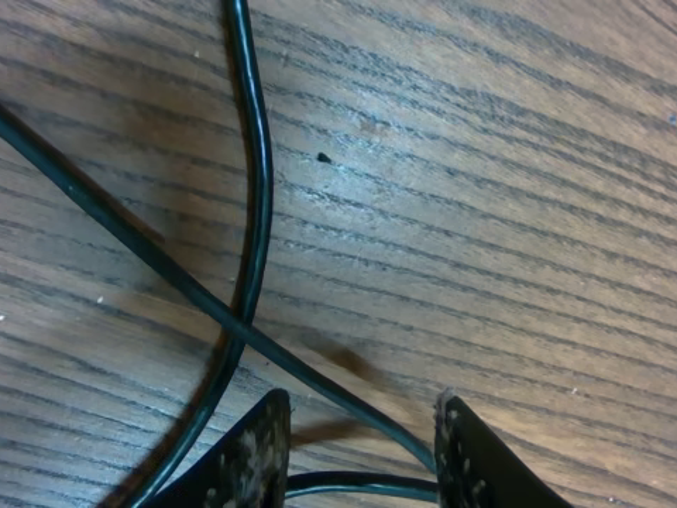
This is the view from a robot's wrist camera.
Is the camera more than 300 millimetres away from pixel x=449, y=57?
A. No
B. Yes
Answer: A. No
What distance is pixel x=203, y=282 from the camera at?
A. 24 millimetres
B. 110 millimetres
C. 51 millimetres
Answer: B. 110 millimetres
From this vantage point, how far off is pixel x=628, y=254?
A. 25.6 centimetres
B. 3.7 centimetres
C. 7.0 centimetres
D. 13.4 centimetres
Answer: D. 13.4 centimetres
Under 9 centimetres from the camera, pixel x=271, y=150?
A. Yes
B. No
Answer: B. No
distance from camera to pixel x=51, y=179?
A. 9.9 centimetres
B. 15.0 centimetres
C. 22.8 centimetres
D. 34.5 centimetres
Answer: A. 9.9 centimetres
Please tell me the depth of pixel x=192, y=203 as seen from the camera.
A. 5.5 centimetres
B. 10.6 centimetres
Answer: B. 10.6 centimetres
